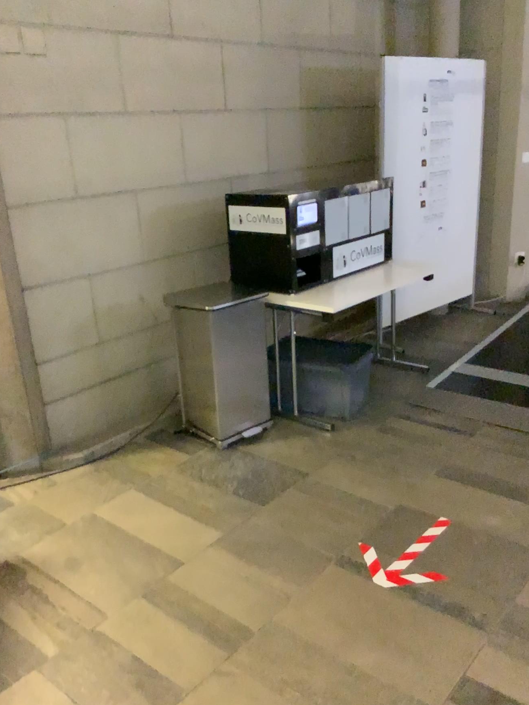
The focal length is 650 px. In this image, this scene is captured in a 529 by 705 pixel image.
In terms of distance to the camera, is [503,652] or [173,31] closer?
[503,652]

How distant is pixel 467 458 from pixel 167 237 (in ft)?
6.77

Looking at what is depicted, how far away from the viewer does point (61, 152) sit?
3.18 m

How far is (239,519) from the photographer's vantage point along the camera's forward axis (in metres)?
2.73

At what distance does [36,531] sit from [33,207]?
151 cm

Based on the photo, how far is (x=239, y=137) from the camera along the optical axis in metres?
4.15

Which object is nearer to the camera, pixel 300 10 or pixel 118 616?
pixel 118 616

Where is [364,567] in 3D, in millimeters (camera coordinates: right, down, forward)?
(366, 789, 2375)

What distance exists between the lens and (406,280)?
148 inches

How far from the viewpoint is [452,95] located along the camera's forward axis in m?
4.77

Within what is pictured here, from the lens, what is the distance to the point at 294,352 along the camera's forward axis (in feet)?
12.1

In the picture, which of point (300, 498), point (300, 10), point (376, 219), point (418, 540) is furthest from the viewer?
point (300, 10)

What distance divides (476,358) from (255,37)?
8.25 ft

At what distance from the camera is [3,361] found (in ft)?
9.93

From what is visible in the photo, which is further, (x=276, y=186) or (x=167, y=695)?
(x=276, y=186)

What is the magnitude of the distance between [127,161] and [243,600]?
2369 mm

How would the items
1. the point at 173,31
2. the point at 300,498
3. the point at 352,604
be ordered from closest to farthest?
the point at 352,604
the point at 300,498
the point at 173,31

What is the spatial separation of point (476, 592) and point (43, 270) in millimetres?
2409

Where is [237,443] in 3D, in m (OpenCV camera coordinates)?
(-0.14, 0.47, 3.36)

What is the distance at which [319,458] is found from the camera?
126 inches

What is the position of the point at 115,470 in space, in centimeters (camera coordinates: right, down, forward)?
(-73, 58, 319)

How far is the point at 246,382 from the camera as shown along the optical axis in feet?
11.4

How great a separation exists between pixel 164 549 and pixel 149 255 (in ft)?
5.89
